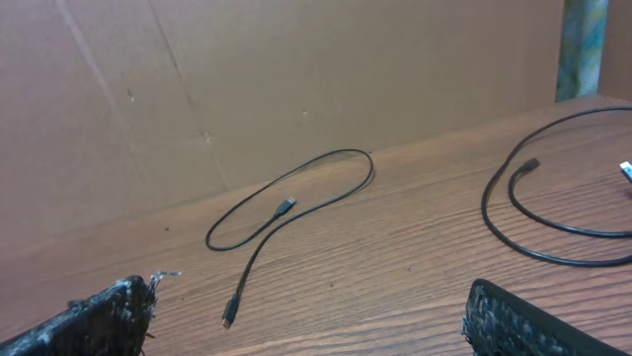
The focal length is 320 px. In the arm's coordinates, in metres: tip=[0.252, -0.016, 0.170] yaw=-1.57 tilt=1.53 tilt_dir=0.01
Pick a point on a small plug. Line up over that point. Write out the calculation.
Small plug: pixel (626, 167)
Where the gripper would land: below the picture
Gap right in the picture ≈ 0.303 m
Gap up in the picture ≈ 0.241 m
Picture right, in the arm's axes = (cos(yaw), sin(yaw)) = (cos(-1.57), sin(-1.57)) = (0.001, -1.000)
Picture up, in the arm's axes = (-sin(yaw), cos(yaw)) = (1.000, 0.001)
Move = gap right × picture right + gap up × picture up = 0.303 × (0.001, -1.000) + 0.241 × (1.000, 0.001) = (0.241, -0.303) m
Goal = tip + move = (0.252, -0.016) + (0.241, -0.303) = (0.493, -0.319) m
Distance to move = √(0.241² + (-0.303)²) = 0.387 m
Already lined up (within 0.02 m)? 0.387 ≥ 0.02, so no
